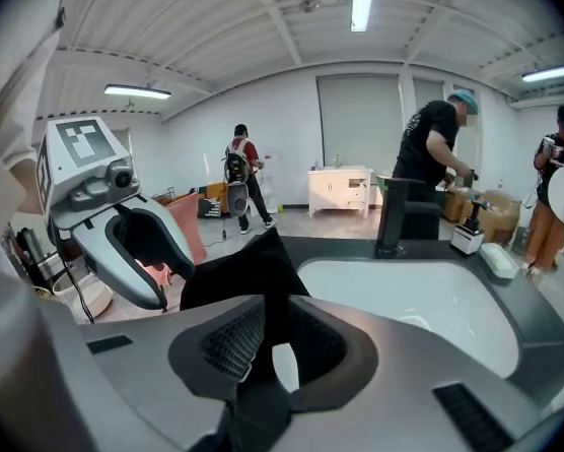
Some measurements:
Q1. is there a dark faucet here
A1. Yes.

